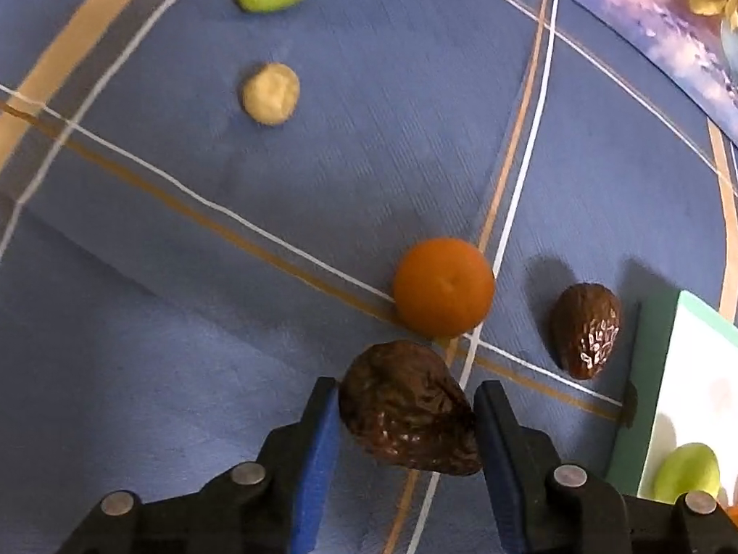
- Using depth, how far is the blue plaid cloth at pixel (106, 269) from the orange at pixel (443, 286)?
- Best guess: 12.4 centimetres.
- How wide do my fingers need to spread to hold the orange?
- Probably around 3.8 centimetres.
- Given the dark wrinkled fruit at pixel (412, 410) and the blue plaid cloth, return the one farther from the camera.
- The blue plaid cloth is more distant.
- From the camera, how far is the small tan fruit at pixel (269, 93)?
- Its depth is about 16.0 centimetres.
